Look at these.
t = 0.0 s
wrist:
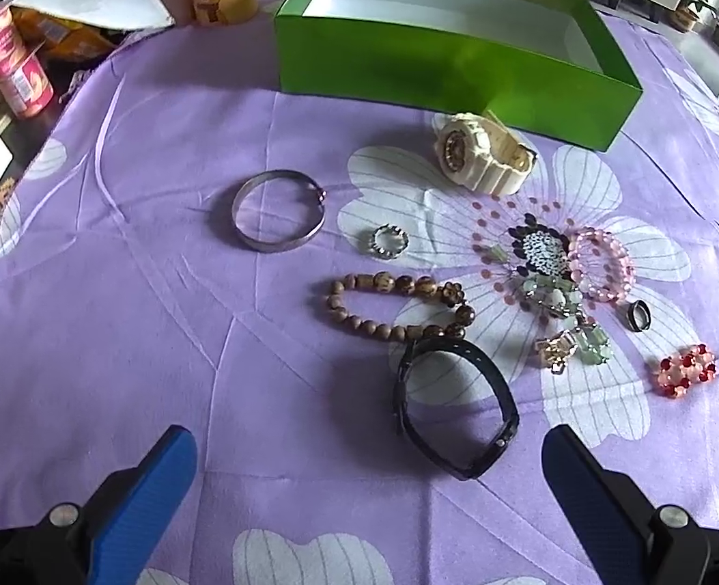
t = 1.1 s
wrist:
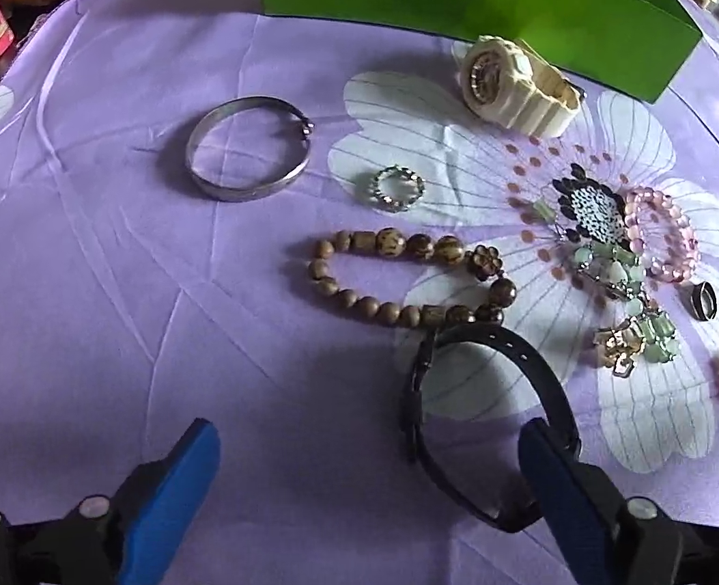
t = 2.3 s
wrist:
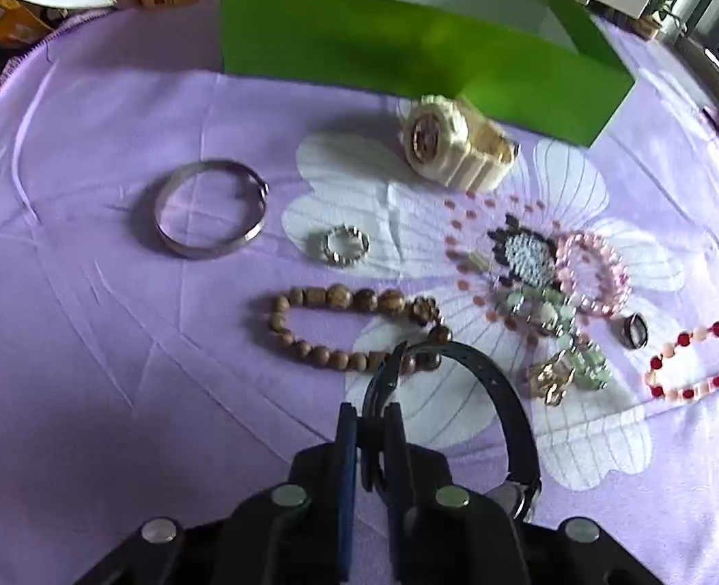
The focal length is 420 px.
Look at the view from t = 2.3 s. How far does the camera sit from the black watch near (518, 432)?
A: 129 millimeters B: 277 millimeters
A: 129 millimeters

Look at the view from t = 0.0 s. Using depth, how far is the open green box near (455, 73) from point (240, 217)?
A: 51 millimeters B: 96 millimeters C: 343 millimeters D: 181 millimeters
D: 181 millimeters

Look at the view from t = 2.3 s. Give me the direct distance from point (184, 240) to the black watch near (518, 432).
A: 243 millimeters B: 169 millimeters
B: 169 millimeters

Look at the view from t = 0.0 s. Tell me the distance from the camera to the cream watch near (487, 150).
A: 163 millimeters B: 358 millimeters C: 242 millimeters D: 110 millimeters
C: 242 millimeters

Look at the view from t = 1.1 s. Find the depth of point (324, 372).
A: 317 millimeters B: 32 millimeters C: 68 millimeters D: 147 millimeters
D: 147 millimeters

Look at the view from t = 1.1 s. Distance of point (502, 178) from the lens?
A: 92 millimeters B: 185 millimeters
B: 185 millimeters

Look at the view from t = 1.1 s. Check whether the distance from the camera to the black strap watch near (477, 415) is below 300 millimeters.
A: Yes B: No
A: Yes

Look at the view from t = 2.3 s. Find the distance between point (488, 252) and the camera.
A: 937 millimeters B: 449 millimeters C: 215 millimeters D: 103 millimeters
C: 215 millimeters

